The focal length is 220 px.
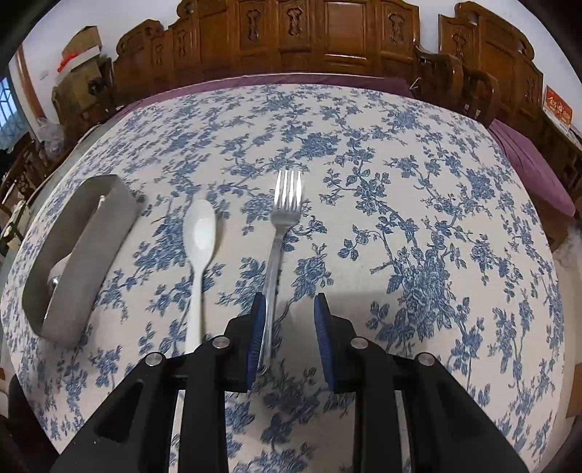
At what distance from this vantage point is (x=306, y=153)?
0.26 m

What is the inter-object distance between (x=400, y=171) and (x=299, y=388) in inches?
9.39

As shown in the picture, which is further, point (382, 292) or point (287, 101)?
point (287, 101)

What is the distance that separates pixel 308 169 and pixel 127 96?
189.6 cm

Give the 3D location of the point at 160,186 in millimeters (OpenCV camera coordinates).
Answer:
(-169, -78, 252)

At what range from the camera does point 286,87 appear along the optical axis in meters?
0.41

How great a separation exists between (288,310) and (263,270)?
1.50 inches

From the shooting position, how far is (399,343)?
0.438ft

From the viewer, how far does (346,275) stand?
166 millimetres

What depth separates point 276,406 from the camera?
0.12 meters

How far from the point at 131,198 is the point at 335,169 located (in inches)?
9.50

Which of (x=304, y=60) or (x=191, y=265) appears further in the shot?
(x=304, y=60)

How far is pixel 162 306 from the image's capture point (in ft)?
0.54

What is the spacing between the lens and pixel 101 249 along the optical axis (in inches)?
6.93

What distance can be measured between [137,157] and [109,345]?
326 millimetres

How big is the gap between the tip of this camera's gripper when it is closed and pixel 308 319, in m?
0.03

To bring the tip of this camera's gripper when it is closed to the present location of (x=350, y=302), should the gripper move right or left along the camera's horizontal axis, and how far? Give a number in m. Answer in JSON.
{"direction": "right", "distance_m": 0.043}

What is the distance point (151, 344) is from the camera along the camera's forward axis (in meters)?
0.15

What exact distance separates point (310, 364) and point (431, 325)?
9.6cm

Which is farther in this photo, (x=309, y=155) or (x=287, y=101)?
(x=287, y=101)

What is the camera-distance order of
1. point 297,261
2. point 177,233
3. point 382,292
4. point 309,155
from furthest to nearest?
point 309,155 → point 177,233 → point 297,261 → point 382,292

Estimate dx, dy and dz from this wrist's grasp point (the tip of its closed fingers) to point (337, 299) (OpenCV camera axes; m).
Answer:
(0.033, 0.003, 0.028)

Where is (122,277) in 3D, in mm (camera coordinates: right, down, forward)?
(-173, 32, 183)

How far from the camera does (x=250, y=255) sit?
0.18 meters

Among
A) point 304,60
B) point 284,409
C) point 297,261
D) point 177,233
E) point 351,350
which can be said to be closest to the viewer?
point 351,350

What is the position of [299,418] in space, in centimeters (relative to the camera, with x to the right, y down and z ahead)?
(0.6, 11.2, 11.3)

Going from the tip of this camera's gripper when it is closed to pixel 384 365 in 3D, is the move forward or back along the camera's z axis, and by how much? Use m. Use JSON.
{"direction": "back", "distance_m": 0.066}
